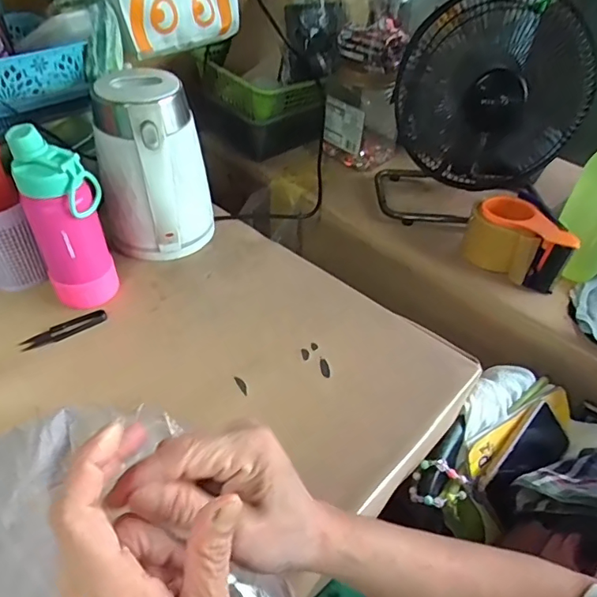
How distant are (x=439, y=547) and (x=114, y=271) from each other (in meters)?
0.52

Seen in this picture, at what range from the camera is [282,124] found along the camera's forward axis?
3.098 feet

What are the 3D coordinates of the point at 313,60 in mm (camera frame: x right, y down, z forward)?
(27, -445, 959)

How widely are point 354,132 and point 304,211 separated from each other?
6.60 inches

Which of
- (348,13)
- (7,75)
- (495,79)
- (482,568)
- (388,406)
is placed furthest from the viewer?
(348,13)

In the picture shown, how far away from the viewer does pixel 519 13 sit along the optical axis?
0.70 metres

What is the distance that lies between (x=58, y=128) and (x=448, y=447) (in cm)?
77.7

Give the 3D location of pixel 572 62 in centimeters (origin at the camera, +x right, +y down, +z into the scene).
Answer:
(39.1, -33.6, 72.9)

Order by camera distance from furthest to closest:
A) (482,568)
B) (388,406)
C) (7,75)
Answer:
(7,75), (388,406), (482,568)

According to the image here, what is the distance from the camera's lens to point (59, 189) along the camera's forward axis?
0.53 meters

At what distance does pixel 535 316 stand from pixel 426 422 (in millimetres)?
274

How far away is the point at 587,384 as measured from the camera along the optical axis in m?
0.69

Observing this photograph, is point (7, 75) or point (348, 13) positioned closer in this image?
point (7, 75)

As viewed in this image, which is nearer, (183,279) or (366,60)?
(183,279)

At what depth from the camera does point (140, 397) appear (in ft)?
1.76

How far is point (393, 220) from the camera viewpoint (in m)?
0.84

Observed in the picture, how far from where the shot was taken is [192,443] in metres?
0.25

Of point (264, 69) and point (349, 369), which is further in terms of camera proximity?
point (264, 69)

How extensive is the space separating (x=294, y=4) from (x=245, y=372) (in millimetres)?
699

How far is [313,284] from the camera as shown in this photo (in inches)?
26.63

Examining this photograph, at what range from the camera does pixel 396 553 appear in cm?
29.5

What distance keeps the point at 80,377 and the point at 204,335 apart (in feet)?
0.48

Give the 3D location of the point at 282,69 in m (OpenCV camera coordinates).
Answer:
(-0.031, -0.433, 0.967)
